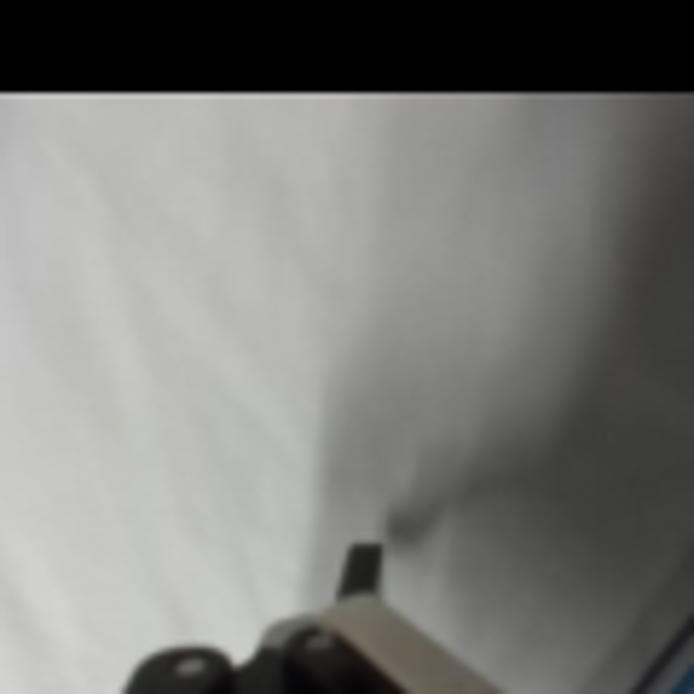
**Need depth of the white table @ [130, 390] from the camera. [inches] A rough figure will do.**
7 inches.

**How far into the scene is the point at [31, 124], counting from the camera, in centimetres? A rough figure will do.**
16 centimetres.

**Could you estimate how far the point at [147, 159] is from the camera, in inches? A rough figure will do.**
6 inches.

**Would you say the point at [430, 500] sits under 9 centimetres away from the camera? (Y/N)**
N.

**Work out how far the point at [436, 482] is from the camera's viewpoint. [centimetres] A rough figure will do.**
16 centimetres.

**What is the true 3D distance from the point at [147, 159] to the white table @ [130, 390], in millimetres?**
52 millimetres.

